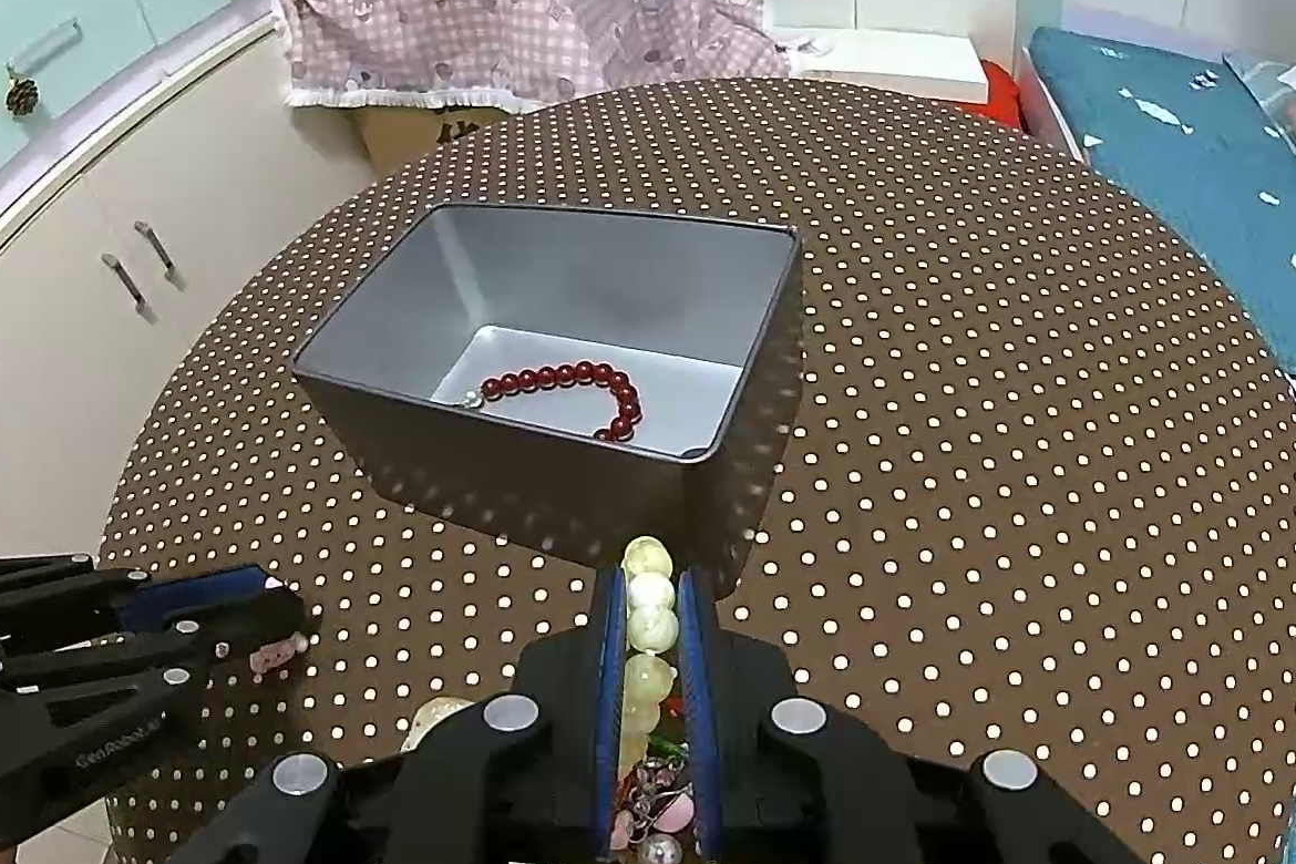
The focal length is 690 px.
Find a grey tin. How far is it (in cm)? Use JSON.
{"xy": [540, 482], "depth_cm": 18.1}
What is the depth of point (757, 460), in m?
0.190
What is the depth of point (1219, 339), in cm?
22.4
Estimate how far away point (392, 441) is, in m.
0.200
